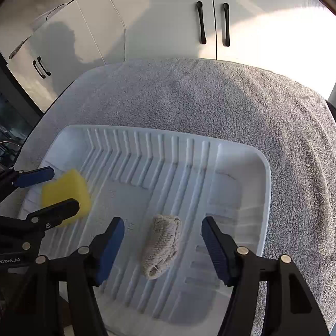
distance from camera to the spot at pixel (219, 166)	6.2 in.
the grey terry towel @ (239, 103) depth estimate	8.2 in.
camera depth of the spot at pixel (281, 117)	7.2 in.
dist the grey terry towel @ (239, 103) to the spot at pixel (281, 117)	2.7 in.
